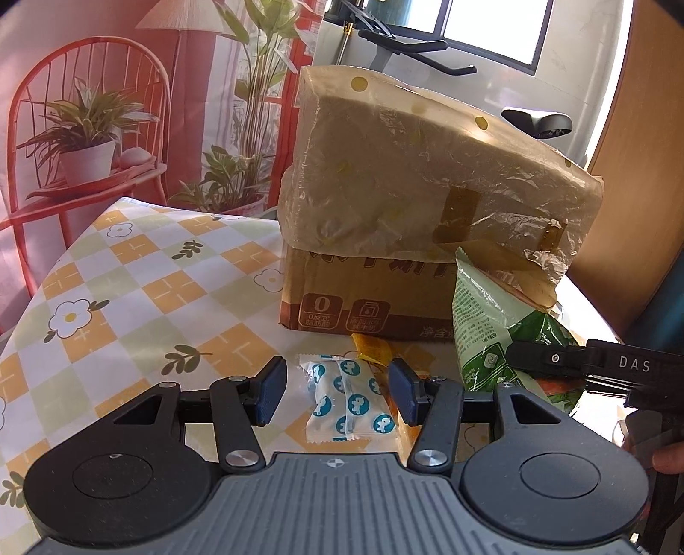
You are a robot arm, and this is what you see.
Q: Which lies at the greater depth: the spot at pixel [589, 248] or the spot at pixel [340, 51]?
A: The spot at pixel [340, 51]
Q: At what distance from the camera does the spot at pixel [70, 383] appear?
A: 7.7 inches
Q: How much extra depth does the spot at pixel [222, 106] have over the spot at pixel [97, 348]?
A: 19.2 inches
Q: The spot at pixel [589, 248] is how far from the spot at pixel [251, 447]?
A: 29.5 inches
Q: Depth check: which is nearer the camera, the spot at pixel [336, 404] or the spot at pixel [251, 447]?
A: The spot at pixel [251, 447]
